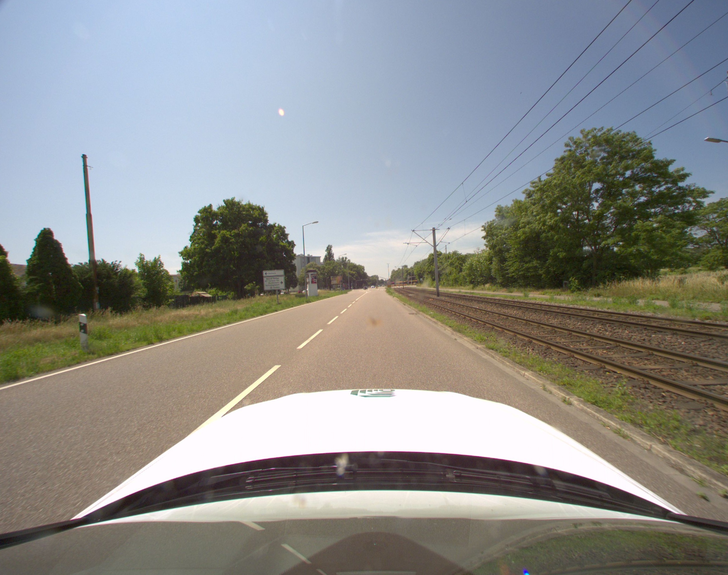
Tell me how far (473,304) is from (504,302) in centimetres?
223

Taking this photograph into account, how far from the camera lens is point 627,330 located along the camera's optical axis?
23.6 feet

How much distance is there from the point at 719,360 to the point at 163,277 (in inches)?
1257

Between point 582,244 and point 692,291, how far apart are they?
9.58 metres

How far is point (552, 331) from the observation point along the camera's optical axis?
8.02m

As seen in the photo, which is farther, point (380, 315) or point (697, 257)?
point (697, 257)

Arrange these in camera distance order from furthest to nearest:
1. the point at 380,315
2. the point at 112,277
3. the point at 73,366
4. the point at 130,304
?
the point at 130,304 → the point at 112,277 → the point at 380,315 → the point at 73,366

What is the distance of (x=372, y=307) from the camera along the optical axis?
62.3 feet

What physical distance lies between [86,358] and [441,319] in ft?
34.8

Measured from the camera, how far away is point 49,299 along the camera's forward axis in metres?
15.1

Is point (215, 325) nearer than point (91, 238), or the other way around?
point (215, 325)

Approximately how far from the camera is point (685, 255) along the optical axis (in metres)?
57.6

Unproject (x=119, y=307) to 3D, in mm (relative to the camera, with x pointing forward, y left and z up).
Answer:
(18924, 17328, -1473)

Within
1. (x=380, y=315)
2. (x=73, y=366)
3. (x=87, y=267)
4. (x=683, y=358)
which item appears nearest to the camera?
(x=683, y=358)

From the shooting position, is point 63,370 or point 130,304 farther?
point 130,304

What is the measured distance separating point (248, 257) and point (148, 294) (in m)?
21.2

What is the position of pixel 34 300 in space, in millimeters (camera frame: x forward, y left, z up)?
(14110, 17351, -736)

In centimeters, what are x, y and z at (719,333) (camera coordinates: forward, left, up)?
(591, -760, -102)

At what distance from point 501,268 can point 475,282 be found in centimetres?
1310

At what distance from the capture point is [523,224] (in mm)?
26944

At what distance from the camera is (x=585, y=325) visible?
8191mm

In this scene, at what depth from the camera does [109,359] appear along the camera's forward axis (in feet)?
20.5

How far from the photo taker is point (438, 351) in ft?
20.9
